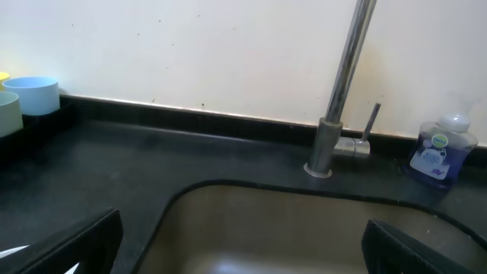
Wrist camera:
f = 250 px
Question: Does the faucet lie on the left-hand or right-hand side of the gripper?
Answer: right

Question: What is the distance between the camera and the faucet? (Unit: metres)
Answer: 0.400 m

